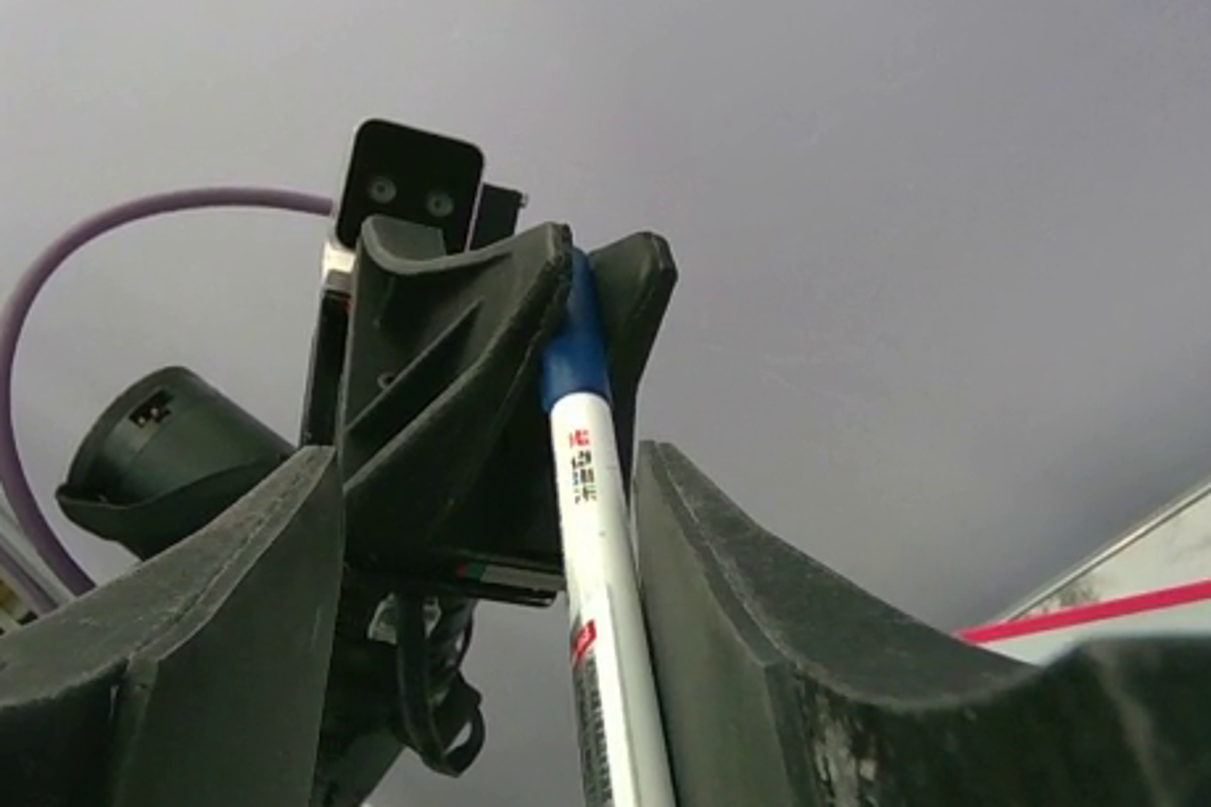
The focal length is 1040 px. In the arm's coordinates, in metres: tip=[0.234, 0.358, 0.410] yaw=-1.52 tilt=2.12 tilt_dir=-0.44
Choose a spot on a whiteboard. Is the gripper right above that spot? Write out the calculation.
Whiteboard: at (1156, 597)
Where the gripper would land: (570, 567)
Gap right in the picture ≈ 0.108 m
Gap up in the picture ≈ 0.183 m (as if seen from straight overhead; perspective puts the point's pixel below the landing spot)
Picture right, in the arm's axes = (cos(yaw), sin(yaw)) = (cos(-1.52), sin(-1.52)) = (0.051, -0.999)
Picture up, in the arm's axes = (-sin(yaw), cos(yaw)) = (0.999, 0.051)
Move = gap right * picture right + gap up * picture up = 0.108 * (0.051, -0.999) + 0.183 * (0.999, 0.051) = (0.188, -0.099) m
Target = tip + move = (0.234, 0.358) + (0.188, -0.099) = (0.422, 0.259) m
Length of the move = sqrt(0.188^2 + (-0.099)^2) = 0.212 m
Lined up (within 0.02 m)? 0.212 >= 0.02, so no
